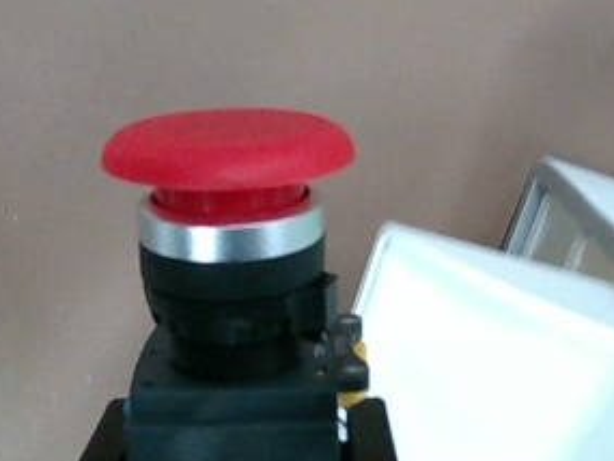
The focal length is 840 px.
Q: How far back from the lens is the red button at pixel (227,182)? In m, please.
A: 0.122 metres, roughly.
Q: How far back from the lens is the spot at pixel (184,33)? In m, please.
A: 0.443 metres, roughly.
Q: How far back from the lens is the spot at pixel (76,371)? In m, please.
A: 0.524 metres, roughly.
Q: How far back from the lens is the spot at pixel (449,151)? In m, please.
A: 0.463 metres, roughly.
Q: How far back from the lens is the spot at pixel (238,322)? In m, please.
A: 0.130 metres, roughly.
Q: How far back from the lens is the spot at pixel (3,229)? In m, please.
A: 0.490 metres, roughly.
